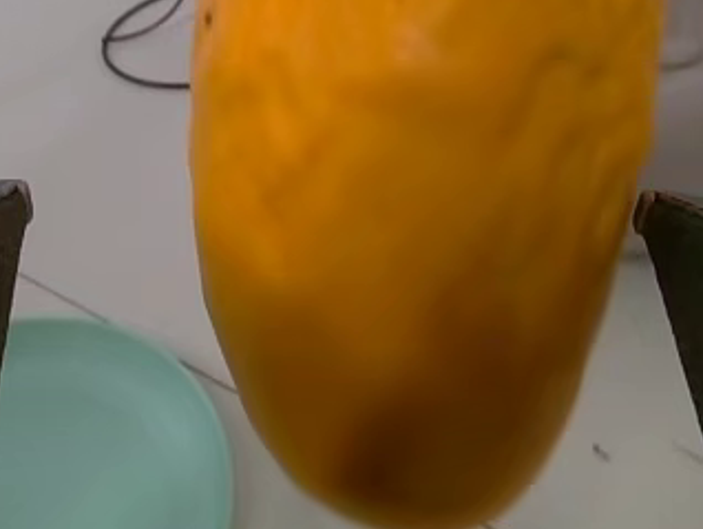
which of point (679,315) and point (478,357) does the camera see from farther away
Options: point (478,357) | point (679,315)
point (679,315)
Checking: how far is point (458,235) from my camera right now?
Options: 7.4 cm | 15.6 cm
7.4 cm
Guess how far point (297,80) is from the lens.
Options: 7.4 cm | 3.4 cm
7.4 cm
is point (118,40) nearer to camera compared to point (235,501)
Options: Yes | No
No
Depth reading at point (211,129)?
Options: 3.9 cm | 8.2 cm
8.2 cm
Distance, point (211,129) to point (118,40)?
Options: 57.5 cm | 27.2 cm | 12.9 cm | 121.4 cm
57.5 cm
